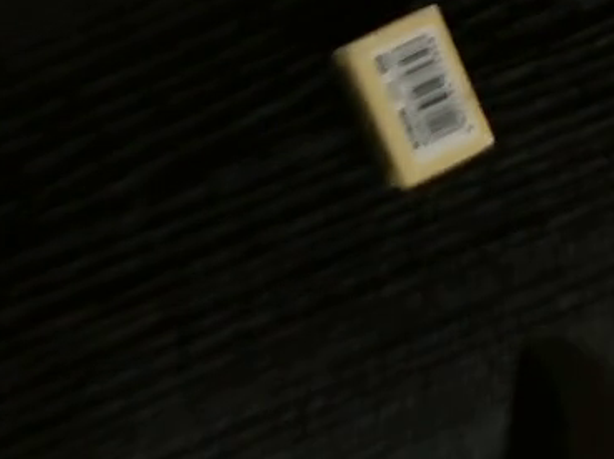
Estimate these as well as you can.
To grasp the eraser at column 415, row 95, the gripper must open about 23 mm.
